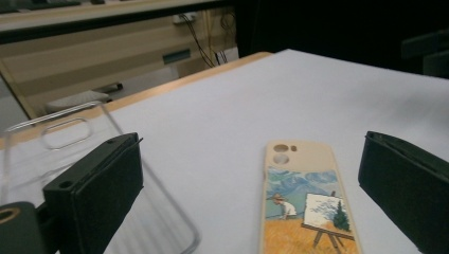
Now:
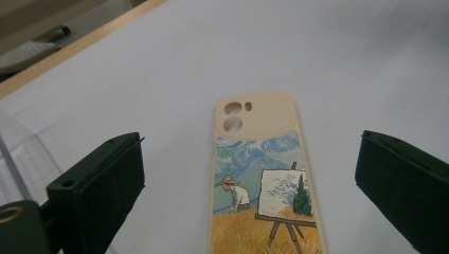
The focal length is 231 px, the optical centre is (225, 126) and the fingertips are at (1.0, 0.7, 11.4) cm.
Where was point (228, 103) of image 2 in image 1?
[276, 144]
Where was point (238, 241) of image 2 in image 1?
[287, 241]
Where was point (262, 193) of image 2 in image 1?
[307, 209]
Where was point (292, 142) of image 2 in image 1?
[331, 177]
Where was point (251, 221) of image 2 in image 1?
[298, 228]
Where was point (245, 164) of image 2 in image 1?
[292, 187]
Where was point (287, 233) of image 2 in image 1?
[329, 241]
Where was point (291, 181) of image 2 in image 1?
[331, 204]
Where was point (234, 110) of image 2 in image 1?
[281, 150]
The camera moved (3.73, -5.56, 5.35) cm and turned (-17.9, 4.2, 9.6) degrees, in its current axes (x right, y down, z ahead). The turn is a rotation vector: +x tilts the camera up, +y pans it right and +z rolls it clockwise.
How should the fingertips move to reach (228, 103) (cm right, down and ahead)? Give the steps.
Match in image 1: (276, 144)
Lens distortion: small
Without the rotation = (276, 144) rotated by (17.9, -4.2, -9.6) degrees = (256, 64)
Shift in y = 64 - 103 = -39 px
Pixels from centre = 64 - 126 = -62 px
Depth = (focal length * move down - pixels from centre * move ahead) / shift = (231 * (-5.56) - (-62) * 5.35) / (-39) = (-1284.36 - (-331.7)) / (-39) = -952.66 / (-39) = 24.4 cm
Right of the camera = (x - centre x) * depth / focal length = (228 - 225) * 24.4 / 231 = 0.3 cm
Down from the camera = (y - centre y) * depth / focal length = (103 - 126) * 24.4 / 231 = -2.4 cm
From the fingertips = (right, down, depth) - fingertips = (0.3, -2.4, 24.4) - (1.0, 0.7, 11.4) = (-0.7, -3.1, 13.0) cm
Would the fingertips close on that exact spot? no
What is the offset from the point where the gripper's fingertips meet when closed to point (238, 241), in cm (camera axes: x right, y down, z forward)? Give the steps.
Match in image 1: (287, 241)
Lens distortion: small
Without the rotation = (287, 241) rotated by (17.9, -4.2, -9.6) degrees = (275, 151)
Shift in y = 151 - 241 = -90 px
Pixels from centre = 151 - 126 = 25 px
Depth = (focal length * move down - pixels from centre * move ahead) / shift = (231 * (-5.56) - 25 * 5.35) / (-90) = (-1284.36 - 133.75) / (-90) = -1418.11 / (-90) = 15.8 cm
Right of the camera = (x - centre x) * depth / focal length = (238 - 225) * 15.8 / 231 = 0.9 cm
Down from the camera = (y - centre y) * depth / focal length = (241 - 126) * 15.8 / 231 = 7.9 cm
From the fingertips = (right, down, depth) - fingertips = (0.9, 7.9, 15.8) - (1.0, 0.7, 11.4) = (-0.1, 7.2, 4.4) cm
Would the fingertips close on that exact spot? no
